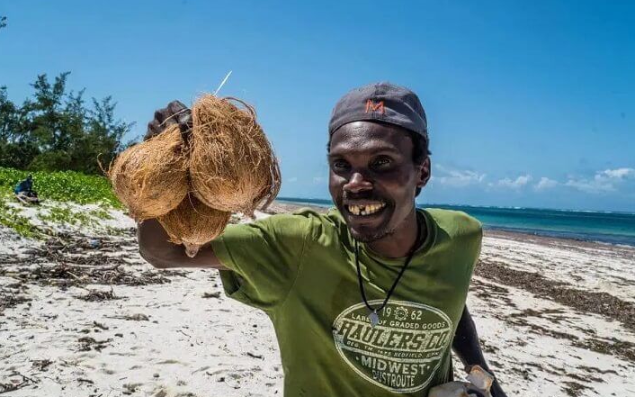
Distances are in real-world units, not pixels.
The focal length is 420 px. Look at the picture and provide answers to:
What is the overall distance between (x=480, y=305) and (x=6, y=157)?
31085 millimetres

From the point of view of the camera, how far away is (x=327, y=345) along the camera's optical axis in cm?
176

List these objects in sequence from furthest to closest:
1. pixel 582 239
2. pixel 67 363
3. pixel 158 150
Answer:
pixel 582 239 → pixel 67 363 → pixel 158 150

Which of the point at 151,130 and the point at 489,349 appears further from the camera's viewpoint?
the point at 489,349

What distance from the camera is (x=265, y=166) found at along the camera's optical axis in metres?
1.61

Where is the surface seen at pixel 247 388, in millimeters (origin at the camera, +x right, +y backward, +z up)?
(-602, -3650, -1642)

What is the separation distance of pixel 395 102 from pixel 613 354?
6784 mm

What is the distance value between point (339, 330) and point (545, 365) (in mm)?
4856

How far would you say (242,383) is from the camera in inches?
146

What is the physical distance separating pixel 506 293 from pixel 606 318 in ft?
6.25

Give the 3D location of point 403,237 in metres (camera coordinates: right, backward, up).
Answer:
(0.38, -1.88, -0.17)

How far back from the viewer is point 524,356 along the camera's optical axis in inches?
220

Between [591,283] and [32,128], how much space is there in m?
34.3

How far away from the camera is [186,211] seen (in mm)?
1608

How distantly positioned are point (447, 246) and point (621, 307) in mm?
9967

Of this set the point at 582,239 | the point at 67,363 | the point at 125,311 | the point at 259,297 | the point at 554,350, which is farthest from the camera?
the point at 582,239

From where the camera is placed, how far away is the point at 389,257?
1.85 m

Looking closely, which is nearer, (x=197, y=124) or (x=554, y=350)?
(x=197, y=124)

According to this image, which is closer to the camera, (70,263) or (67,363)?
(67,363)

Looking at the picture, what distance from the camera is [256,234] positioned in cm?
167

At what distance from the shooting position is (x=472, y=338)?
2332 mm

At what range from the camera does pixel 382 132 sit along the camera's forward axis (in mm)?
1660

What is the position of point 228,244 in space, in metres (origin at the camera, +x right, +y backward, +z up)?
(-0.34, -1.62, -0.17)
